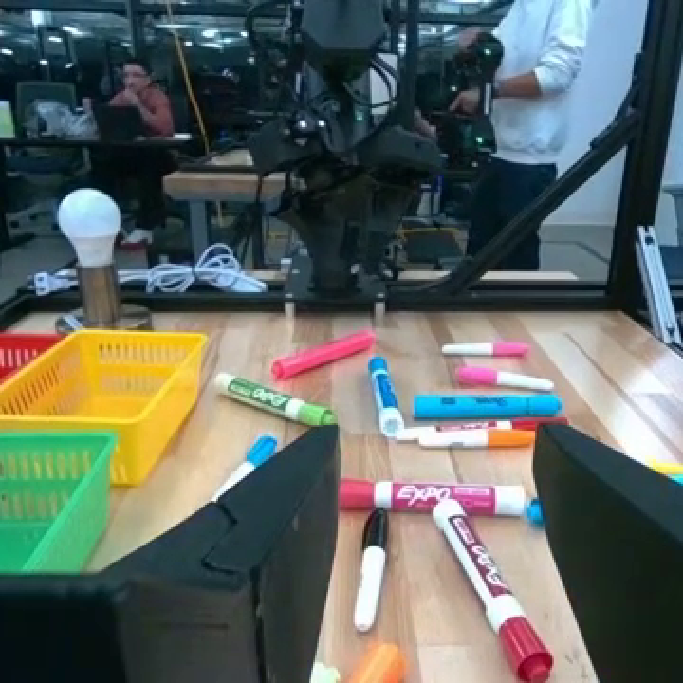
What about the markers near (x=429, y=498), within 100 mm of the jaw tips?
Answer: no
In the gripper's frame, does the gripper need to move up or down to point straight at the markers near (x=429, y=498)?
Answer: down
